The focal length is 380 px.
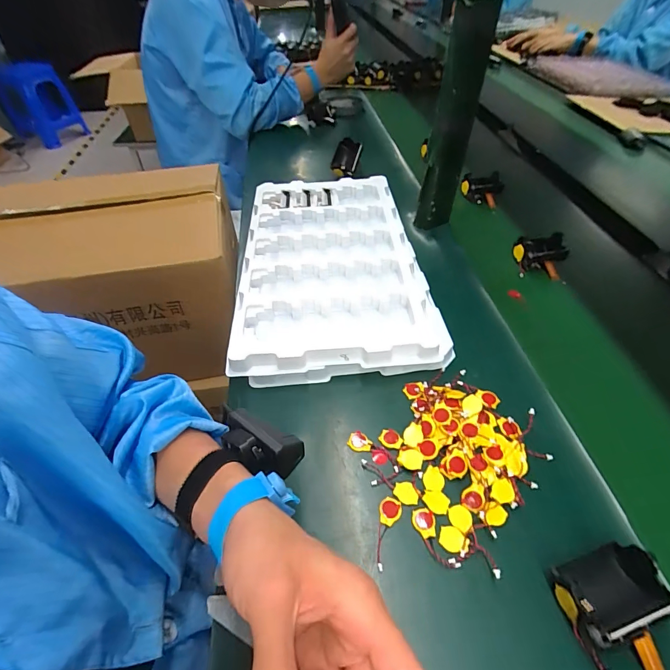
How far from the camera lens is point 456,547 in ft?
1.064

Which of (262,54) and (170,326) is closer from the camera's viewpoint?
(170,326)

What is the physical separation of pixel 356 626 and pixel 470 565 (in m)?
0.176

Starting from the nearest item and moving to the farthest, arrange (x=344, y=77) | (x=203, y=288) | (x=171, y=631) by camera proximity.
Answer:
(x=171, y=631), (x=203, y=288), (x=344, y=77)

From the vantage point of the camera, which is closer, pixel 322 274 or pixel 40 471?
pixel 40 471

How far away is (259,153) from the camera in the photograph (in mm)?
1067

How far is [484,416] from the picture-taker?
401 millimetres

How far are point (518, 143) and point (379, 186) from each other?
14.58 inches

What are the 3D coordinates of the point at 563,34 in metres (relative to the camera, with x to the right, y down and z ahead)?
(0.735, -0.968, 1.217)

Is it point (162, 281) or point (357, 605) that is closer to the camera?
point (357, 605)

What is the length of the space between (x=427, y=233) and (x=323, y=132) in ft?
1.895

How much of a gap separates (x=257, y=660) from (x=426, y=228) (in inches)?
23.82

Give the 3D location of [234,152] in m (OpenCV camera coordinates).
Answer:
(-0.295, -0.535, 1.110)

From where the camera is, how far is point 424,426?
393 millimetres

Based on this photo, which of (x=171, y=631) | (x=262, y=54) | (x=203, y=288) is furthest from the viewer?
(x=262, y=54)

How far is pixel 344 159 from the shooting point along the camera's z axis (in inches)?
31.28

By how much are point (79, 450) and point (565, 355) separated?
0.679 meters

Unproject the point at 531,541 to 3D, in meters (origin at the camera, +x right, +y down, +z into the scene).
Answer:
(0.169, 0.178, 0.327)

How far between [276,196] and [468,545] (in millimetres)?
620

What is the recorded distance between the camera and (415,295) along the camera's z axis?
19.25 inches

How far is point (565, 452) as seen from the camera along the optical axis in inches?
14.75

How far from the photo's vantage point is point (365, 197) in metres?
0.681

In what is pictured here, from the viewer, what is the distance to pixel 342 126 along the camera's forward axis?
1021 millimetres
